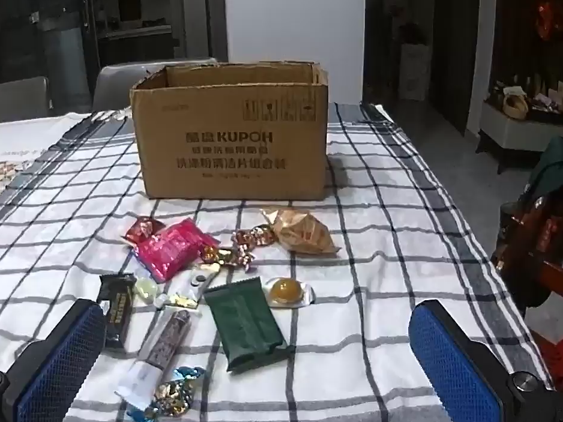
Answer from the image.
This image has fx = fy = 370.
How wide does the green packet at (x=250, y=334) measure? 1.8 inches
How far does the pink packet at (x=177, y=245) extend at its longest? 2.7 inches
check: width of the cardboard box at (x=216, y=131) < 4.4 inches? Reply YES or NO. NO
